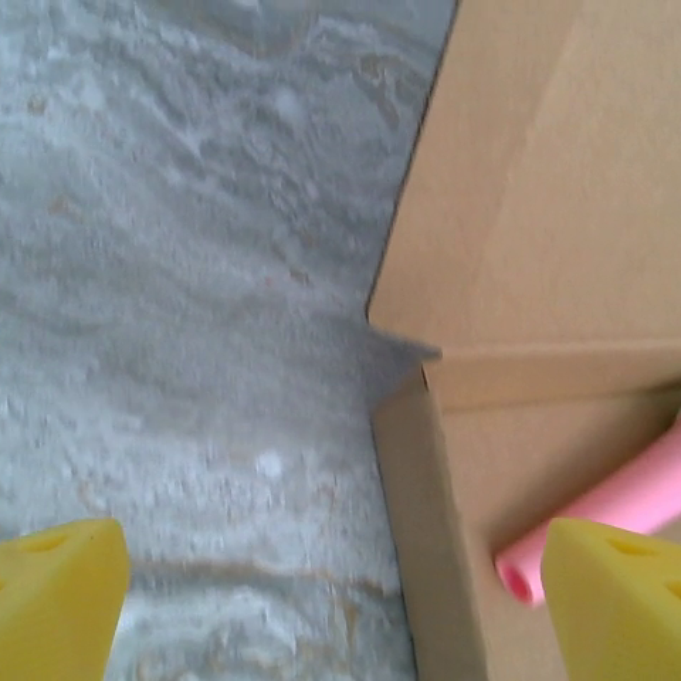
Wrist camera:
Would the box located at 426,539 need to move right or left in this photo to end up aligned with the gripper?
left
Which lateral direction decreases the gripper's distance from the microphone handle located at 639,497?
right
